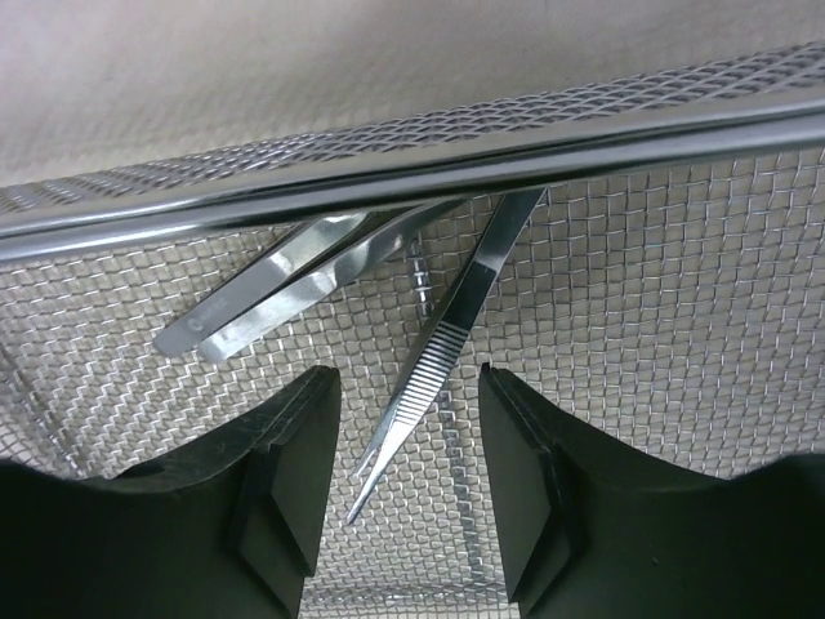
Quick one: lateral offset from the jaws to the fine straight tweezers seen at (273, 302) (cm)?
Left 3.9 cm
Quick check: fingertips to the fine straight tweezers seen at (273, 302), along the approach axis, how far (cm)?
2.0 cm
